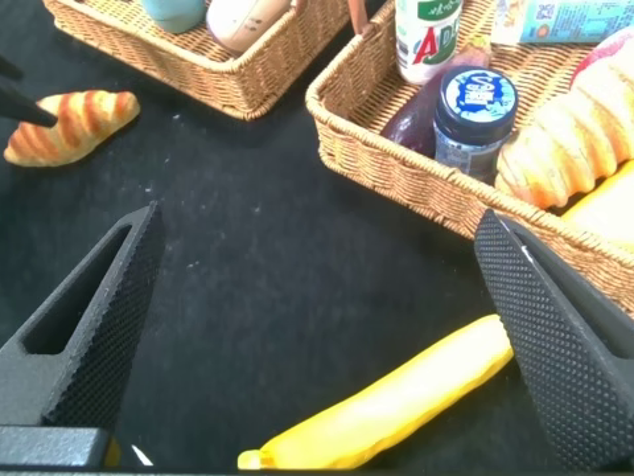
Note to self: check how much farther the spot at pixel x=140, y=184 is from the camera than the spot at pixel x=168, y=444. (in mm) Return JSON.
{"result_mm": 116}
Estimate the camera's range to the spot at pixel x=134, y=19. (in mm) Return JSON.
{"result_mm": 531}
Along the viewing direction, how far away is the spot at pixel x=407, y=224 in mm? Return JSON.
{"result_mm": 349}
i need the depth for the spot at pixel x=1, y=303
(in mm) Return JSON.
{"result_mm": 380}
In this image, which is closer: the spot at pixel x=112, y=155 or the spot at pixel x=445, y=20? Return JSON.
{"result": "spot at pixel x=445, y=20"}
For the log: distance between the spot at pixel x=140, y=184 and the spot at pixel x=1, y=303 in mm? Return JSON.
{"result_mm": 170}
Estimate, in the real 3D scene, the distance from the spot at pixel x=112, y=155 to the spot at pixel x=445, y=20. (in mm) Return JSON.
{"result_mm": 341}
